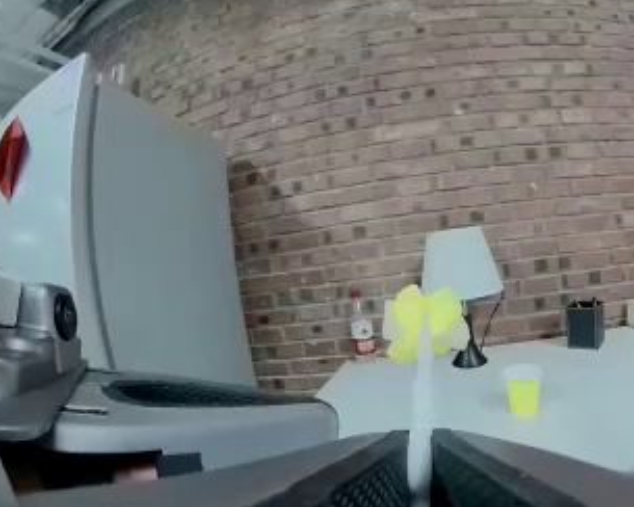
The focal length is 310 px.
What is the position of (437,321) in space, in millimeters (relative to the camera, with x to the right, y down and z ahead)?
(76, 44, 188)

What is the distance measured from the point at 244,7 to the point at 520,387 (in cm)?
156.6

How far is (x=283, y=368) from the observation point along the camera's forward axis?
107.5 cm

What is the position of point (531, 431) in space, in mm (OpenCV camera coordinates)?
(323, 289, 374)

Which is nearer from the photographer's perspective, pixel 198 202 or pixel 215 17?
pixel 198 202

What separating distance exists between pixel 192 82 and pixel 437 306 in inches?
54.41

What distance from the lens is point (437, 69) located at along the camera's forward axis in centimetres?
88.6

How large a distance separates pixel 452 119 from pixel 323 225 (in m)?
0.523

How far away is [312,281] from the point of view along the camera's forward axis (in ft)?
3.385

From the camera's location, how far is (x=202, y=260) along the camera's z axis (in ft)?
2.985

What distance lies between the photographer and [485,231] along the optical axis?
83.7 cm

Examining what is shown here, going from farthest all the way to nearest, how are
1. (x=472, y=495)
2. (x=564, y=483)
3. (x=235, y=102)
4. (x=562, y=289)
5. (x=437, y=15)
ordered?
(x=235, y=102)
(x=437, y=15)
(x=562, y=289)
(x=472, y=495)
(x=564, y=483)

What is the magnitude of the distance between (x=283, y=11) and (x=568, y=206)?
123.5cm

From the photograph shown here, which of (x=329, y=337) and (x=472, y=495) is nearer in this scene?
(x=472, y=495)

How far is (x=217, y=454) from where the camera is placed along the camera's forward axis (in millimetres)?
81

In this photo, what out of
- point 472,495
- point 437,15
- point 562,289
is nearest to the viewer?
point 472,495

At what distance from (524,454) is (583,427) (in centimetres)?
48.2

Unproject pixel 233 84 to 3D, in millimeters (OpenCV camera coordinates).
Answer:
(-332, -618, 1148)

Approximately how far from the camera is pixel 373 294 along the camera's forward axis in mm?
961

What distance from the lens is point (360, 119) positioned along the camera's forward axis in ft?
3.198

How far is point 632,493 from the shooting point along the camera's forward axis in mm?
32

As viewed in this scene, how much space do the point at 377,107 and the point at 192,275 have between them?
2.405 ft

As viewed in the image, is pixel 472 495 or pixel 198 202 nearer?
pixel 472 495
